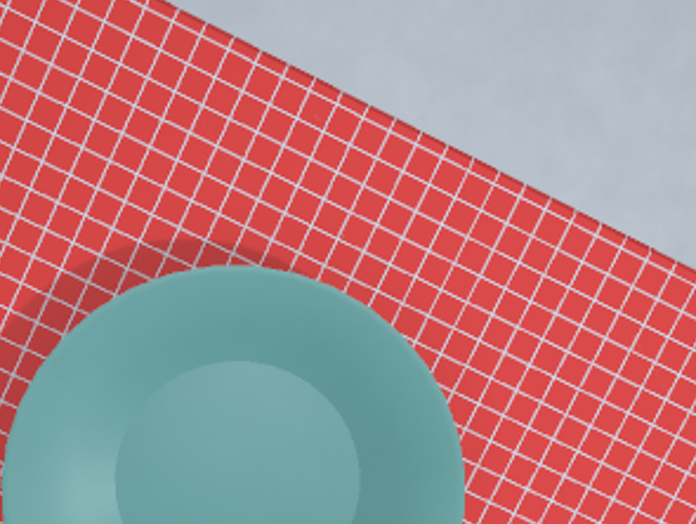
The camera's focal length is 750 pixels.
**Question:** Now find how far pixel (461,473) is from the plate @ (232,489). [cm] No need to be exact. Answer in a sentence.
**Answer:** Pixel (461,473) lies at a distance from the plate @ (232,489) of about 9 cm.

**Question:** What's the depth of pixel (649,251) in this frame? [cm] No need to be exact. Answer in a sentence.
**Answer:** Seen from the camera, pixel (649,251) lies at a depth of 30 cm.

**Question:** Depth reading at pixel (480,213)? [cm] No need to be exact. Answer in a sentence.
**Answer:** The z-distance from the camera to pixel (480,213) is 30 cm.

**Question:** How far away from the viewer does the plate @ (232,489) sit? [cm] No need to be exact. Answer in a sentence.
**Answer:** The plate @ (232,489) is at a depth of 28 cm.

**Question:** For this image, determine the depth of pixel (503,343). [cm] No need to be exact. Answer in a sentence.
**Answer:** Looking through the camera, pixel (503,343) is about 30 cm away.

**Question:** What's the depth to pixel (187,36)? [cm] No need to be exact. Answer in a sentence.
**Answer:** The distance from the camera to pixel (187,36) comes out to 28 cm.

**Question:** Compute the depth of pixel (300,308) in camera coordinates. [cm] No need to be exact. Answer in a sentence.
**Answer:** Judging by eye, pixel (300,308) is 27 cm from the camera.

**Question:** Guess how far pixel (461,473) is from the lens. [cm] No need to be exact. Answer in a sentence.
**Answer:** In this image, the depth of pixel (461,473) is roughly 27 cm.

